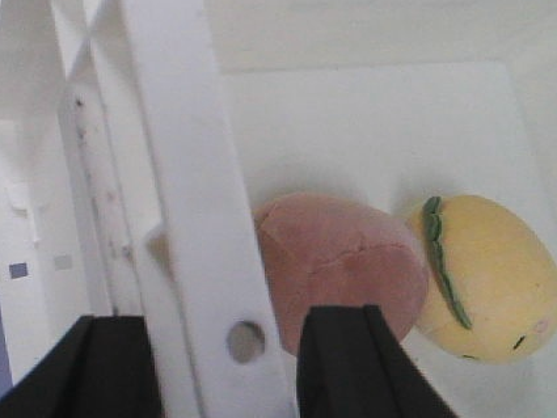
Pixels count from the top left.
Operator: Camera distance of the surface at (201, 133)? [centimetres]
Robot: 9.5 centimetres
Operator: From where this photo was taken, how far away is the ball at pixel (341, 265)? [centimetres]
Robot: 27.3 centimetres
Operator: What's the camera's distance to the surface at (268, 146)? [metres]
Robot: 0.367 metres
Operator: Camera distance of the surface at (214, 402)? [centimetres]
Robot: 8.5 centimetres
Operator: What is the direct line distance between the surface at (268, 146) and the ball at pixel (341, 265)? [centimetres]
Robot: 11.5 centimetres
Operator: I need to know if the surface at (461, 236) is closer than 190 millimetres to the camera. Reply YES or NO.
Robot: NO
